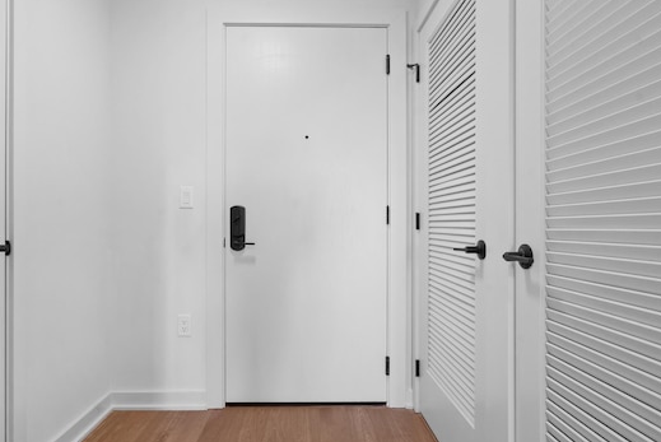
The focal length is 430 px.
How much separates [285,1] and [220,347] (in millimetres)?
1931

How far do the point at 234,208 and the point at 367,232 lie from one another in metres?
0.74

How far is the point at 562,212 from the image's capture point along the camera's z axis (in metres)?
1.07

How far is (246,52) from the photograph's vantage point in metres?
2.38

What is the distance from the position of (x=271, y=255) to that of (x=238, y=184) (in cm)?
44

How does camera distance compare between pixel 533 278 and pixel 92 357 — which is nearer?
pixel 533 278

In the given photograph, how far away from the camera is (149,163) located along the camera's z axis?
234cm

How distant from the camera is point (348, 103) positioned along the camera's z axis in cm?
241

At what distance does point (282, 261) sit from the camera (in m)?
2.38

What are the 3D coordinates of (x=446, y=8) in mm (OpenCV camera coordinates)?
(504, -929, 1914)

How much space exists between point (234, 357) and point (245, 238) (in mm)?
653

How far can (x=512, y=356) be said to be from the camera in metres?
1.29

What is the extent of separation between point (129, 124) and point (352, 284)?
1.52 metres

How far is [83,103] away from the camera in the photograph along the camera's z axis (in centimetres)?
205

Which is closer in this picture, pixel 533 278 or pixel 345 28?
pixel 533 278

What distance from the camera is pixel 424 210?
224 centimetres

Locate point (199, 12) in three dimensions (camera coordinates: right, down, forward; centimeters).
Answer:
(-73, -116, 237)

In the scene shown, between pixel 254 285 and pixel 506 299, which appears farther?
pixel 254 285

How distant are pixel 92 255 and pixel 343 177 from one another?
1374 mm

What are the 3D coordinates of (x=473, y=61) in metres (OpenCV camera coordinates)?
(0.53, -0.59, 1.64)

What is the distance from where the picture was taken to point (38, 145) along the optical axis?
1708 mm
